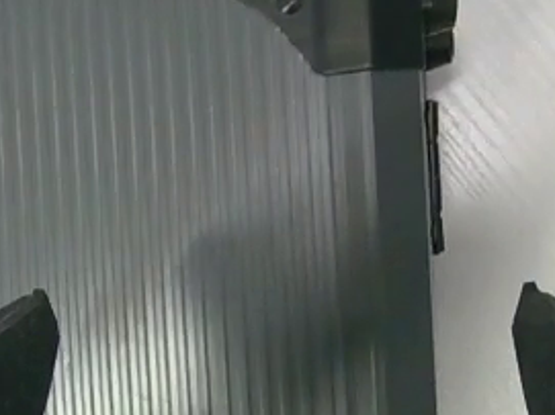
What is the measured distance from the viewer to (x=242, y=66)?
183 millimetres

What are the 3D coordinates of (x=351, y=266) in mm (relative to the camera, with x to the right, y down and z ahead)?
(17, 13, 180)

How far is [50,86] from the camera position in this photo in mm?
195

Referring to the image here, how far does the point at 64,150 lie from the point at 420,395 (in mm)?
102

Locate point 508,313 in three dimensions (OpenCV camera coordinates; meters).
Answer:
(0.079, 0.037, 0.272)

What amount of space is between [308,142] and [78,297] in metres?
0.067

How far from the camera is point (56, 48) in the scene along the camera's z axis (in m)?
0.194

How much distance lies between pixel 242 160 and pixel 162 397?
59mm

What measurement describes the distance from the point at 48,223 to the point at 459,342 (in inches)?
5.85

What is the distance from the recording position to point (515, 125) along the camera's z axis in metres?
0.271

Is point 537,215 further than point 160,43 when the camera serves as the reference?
Yes

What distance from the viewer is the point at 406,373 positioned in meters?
0.181

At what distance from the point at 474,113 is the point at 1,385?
7.64 inches

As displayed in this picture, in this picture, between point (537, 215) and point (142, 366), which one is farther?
point (537, 215)

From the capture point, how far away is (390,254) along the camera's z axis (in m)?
0.179

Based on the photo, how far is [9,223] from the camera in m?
0.199

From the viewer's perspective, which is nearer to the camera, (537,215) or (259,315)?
(259,315)

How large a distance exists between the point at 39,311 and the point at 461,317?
169mm

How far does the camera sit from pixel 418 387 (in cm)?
18.1

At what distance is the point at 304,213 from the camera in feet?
0.596

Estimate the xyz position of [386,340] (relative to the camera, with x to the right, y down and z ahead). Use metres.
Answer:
(0.024, 0.030, 0.180)
